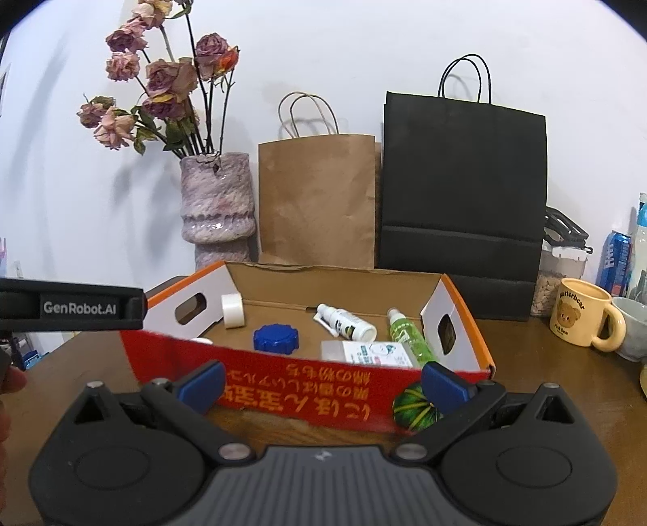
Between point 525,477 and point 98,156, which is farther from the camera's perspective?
point 98,156

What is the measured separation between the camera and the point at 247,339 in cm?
36.8

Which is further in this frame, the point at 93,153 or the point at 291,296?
the point at 93,153

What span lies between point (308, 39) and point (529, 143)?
1.419 ft

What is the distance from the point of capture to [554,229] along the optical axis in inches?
14.29

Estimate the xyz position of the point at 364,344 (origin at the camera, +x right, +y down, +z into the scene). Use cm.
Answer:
(3.6, 4.8, 27.0)

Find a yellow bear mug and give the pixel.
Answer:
(584,320)

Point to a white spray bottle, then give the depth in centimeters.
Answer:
(346, 323), 35.6 centimeters

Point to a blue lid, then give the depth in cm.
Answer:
(276, 339), 33.1 cm

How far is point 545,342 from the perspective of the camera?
34.3cm

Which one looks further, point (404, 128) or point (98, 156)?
point (98, 156)

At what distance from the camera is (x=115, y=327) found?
104mm

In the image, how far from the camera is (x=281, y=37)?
423 mm

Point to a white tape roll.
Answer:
(233,310)

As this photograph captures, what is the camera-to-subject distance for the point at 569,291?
1.078 ft

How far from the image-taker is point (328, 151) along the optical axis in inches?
17.45

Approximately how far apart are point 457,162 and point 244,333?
1.232 feet

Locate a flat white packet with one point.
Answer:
(370, 354)

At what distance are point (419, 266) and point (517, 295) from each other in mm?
170

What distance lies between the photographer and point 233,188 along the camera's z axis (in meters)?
0.455

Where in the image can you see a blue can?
(617,263)

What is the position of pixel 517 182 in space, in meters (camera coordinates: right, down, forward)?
(0.277, -0.159, 0.348)

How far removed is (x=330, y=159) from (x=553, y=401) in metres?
0.453
